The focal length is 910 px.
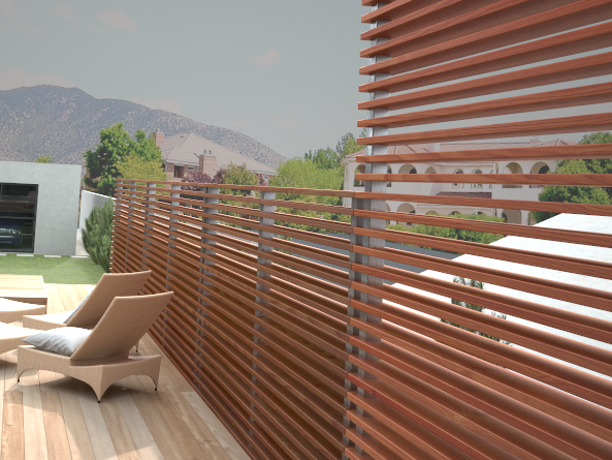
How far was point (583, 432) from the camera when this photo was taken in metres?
2.95

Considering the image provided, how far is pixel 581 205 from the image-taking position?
8.98ft

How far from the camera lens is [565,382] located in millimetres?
2824

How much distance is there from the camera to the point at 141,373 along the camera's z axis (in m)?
7.63

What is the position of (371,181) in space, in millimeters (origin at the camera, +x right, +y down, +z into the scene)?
(306, -232, 4366)

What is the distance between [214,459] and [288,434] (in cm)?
88

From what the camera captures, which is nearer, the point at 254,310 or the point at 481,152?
the point at 481,152

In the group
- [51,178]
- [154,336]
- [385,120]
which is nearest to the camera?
[385,120]

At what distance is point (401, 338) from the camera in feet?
13.0

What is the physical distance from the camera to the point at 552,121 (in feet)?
9.42

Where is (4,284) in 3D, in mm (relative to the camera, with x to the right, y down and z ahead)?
(-4048, 745, 12208)

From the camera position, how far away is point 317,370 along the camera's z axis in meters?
4.96

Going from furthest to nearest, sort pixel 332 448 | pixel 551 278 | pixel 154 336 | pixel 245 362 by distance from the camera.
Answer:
pixel 551 278
pixel 154 336
pixel 245 362
pixel 332 448

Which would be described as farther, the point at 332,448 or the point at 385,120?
the point at 332,448

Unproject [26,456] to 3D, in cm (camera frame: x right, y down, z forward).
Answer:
(-174, 140, 580)

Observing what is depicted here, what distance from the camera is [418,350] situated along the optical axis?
3.77 m

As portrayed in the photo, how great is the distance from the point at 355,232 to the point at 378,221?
0.13m

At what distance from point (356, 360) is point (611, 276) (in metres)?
1.94

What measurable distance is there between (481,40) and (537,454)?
140cm

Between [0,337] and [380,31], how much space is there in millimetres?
5347

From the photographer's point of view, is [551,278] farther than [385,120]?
Yes

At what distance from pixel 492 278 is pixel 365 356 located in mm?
1308

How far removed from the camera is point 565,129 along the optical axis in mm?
2907
